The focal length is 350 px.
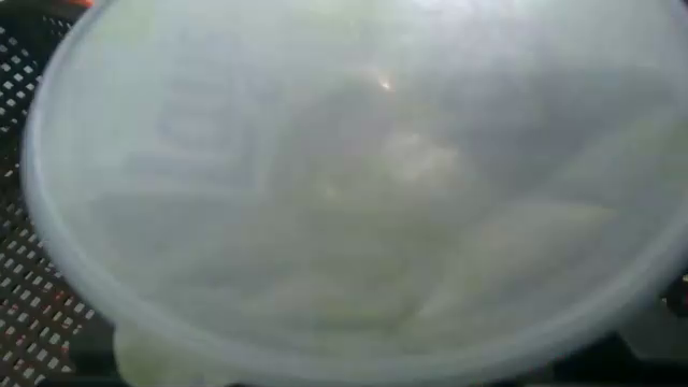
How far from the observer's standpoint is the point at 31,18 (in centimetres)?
28.6

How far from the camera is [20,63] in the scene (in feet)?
0.975
